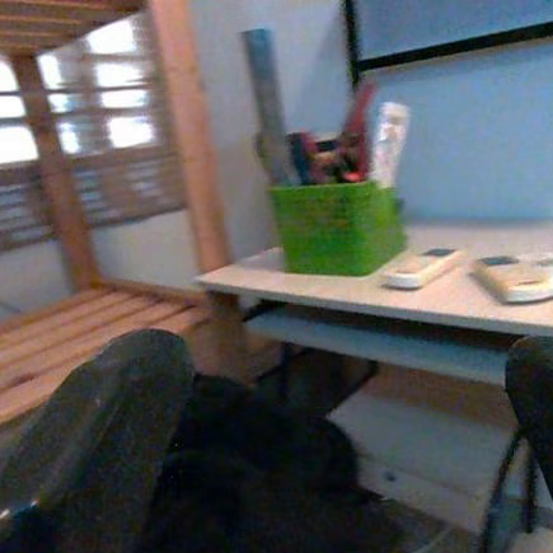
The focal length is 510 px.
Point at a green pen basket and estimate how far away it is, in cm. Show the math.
Pixel: (340, 229)
Edge pixels: (279, 233), (401, 226)
Apparent span = √((401 - 279)² + (233 - 226)²) = 122 px
Actual span ≈ 17.1 cm
Depth = focal length × actual span / apparent span = 510 × 17.1 / 122 = 71.5 cm
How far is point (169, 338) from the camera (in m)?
0.09
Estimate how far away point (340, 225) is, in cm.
65.0
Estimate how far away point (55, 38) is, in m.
0.84
